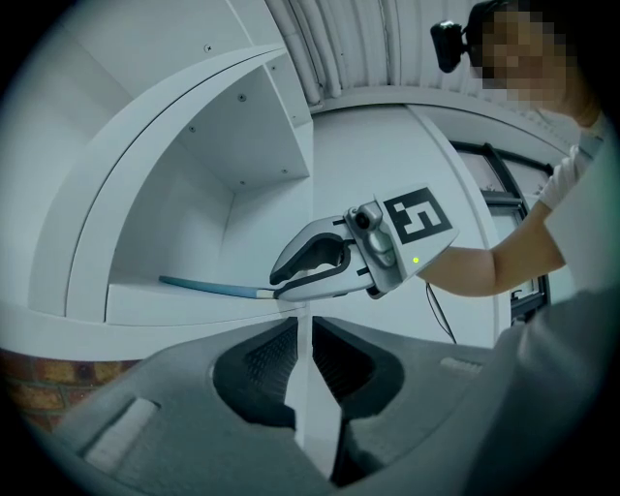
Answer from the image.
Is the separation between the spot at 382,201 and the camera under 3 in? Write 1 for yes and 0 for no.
0
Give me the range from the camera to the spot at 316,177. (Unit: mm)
768 mm from the camera.
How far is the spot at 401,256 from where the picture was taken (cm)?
About 12.1 cm.
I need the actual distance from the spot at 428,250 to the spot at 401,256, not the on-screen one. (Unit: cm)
roughly 2.8 cm
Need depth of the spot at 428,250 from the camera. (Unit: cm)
I'd say 11.4 cm.
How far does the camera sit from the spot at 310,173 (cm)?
That's 35.1 cm.
